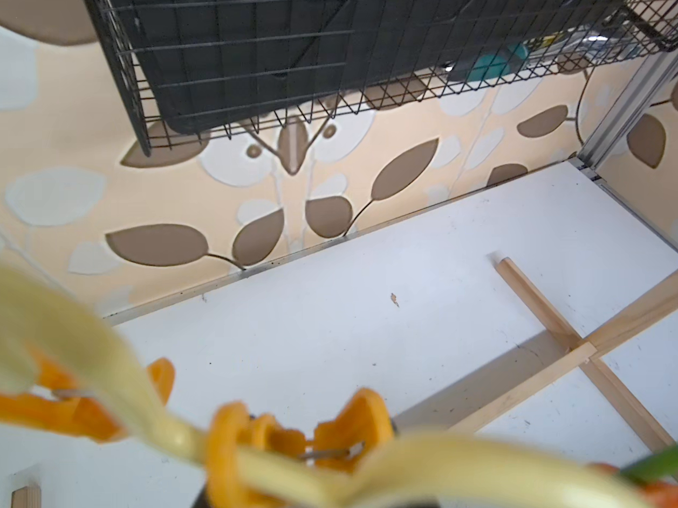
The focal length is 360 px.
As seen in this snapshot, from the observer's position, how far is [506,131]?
0.554m

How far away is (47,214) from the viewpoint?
320 millimetres

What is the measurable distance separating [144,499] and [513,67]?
1.482 feet

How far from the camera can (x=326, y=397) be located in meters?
0.416

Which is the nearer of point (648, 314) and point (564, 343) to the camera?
point (648, 314)

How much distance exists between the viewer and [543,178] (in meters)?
0.649

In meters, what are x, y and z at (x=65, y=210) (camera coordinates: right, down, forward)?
(-0.261, -0.039, 0.325)

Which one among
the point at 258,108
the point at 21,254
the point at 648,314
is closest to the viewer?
the point at 258,108

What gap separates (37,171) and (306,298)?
31.1 cm

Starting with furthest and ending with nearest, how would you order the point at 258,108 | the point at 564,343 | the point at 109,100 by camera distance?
the point at 564,343 > the point at 109,100 > the point at 258,108

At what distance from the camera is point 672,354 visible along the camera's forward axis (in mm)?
483

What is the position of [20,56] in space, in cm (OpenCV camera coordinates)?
(-22.0, -12.8, 22.7)

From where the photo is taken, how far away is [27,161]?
27.8 centimetres

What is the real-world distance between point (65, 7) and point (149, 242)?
23.2 centimetres

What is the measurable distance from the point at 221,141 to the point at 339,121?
13.1 centimetres

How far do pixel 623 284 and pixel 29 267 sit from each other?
2.425 ft

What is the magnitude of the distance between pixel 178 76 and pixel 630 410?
0.529m

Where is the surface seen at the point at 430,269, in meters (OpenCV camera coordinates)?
(0.127, 0.018, 0.522)

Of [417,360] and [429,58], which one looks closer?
[429,58]

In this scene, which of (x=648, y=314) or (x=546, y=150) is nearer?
(x=648, y=314)

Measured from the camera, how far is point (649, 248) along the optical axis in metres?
0.577

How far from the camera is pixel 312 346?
0.446 m

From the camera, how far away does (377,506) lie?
0.248 feet
